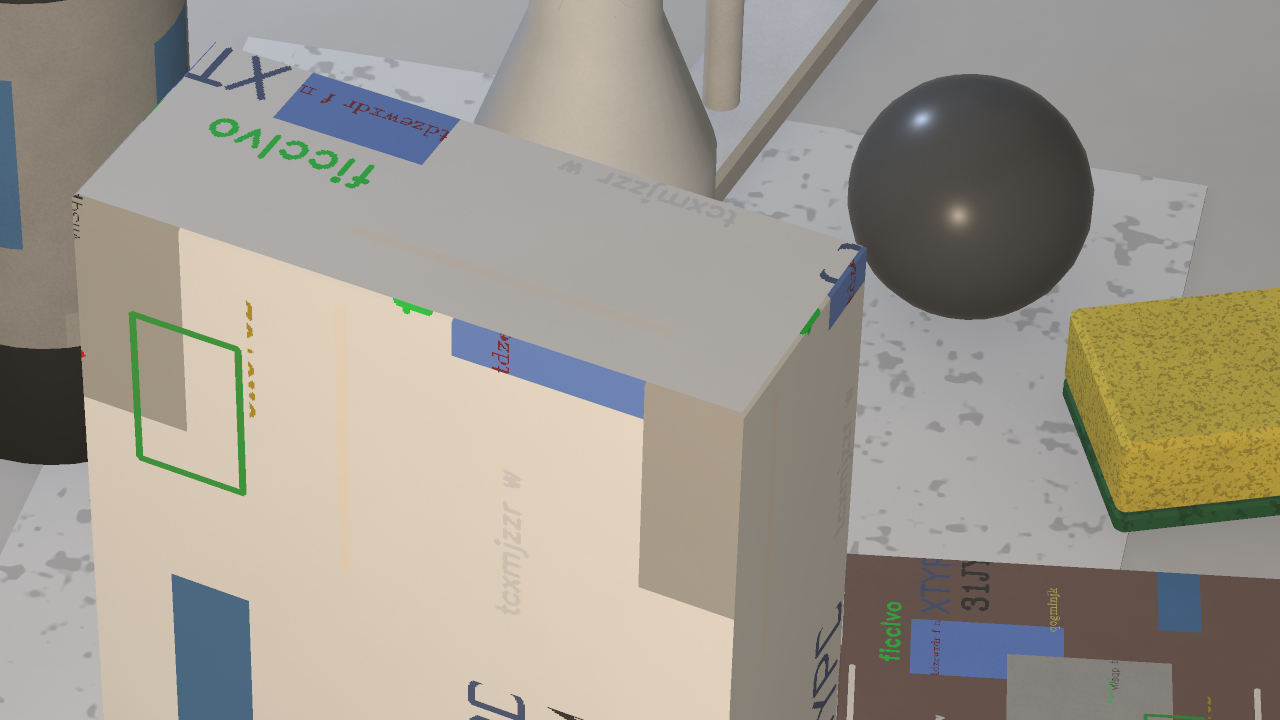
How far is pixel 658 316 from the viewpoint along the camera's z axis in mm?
1072

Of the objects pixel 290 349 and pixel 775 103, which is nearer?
pixel 290 349

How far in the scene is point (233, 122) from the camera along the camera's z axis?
1.119m

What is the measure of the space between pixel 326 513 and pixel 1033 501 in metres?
0.286

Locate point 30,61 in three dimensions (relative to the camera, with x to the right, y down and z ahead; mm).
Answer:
(-150, -74, 1267)

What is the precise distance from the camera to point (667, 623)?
1095 millimetres

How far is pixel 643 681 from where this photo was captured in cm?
110.9

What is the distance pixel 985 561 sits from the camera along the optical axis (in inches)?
52.46

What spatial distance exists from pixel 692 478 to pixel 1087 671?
21.9 cm

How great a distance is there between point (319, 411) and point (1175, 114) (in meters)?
0.447

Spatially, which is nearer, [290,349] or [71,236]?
[290,349]

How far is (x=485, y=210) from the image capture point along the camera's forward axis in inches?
43.23

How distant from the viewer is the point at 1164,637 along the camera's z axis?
4.150ft

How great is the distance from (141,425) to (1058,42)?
454mm

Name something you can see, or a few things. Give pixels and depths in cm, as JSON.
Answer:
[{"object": "ball", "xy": [970, 196], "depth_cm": 136.2}]

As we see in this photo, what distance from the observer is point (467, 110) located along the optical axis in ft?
4.836

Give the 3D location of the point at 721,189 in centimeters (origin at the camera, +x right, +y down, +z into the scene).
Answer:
(2.3, -4.8, 143.8)

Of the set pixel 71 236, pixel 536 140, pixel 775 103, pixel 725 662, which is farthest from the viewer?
pixel 775 103
